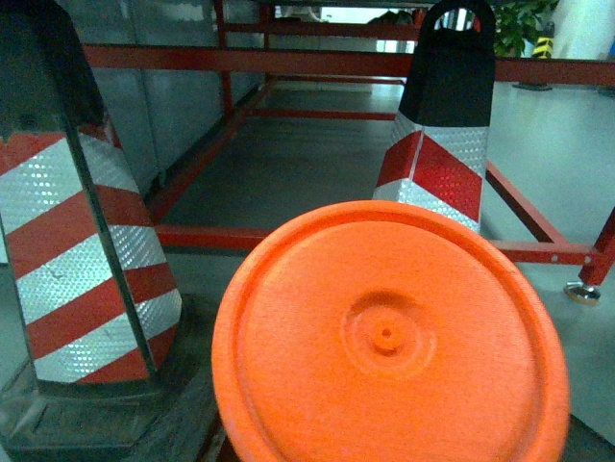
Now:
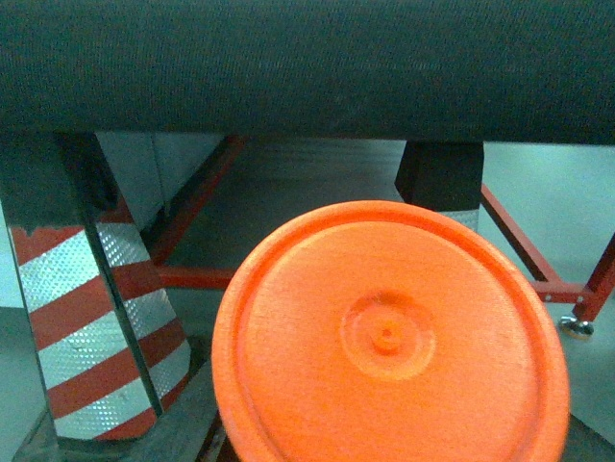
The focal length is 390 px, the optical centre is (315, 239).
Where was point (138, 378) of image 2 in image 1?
[124, 314]
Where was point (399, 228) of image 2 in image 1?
moved
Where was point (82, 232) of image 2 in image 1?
[63, 140]
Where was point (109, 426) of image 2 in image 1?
[92, 368]
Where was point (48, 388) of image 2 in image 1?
[27, 323]
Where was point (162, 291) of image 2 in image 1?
[153, 230]
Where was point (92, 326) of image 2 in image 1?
[74, 251]
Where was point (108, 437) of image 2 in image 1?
[91, 380]
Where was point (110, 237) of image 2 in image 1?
[93, 151]
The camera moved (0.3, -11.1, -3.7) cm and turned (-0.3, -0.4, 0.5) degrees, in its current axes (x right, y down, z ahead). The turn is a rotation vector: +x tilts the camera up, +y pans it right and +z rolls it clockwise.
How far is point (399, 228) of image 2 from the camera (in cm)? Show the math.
Match in image 1: it moved, so can't triangulate
Depth ≈ 6.7 cm
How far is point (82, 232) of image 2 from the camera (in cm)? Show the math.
Match in image 1: (63, 140)
Lens distortion: small
With the camera's turn undone = (63, 140) rotated by (0.3, 0.4, -0.5) degrees = (66, 140)
Disparity in y = 140 - 232 = -92 px
Pixels from centre = 140 - 239 = -99 px
Depth = (focal length * move down - pixels from centre * move ahead) / disparity = (390 * (-11.1) - (-99) * (-3.7)) / (-92) = (-4329 - 366.3) / (-92) = -4695.3 / (-92) = 51.0 cm
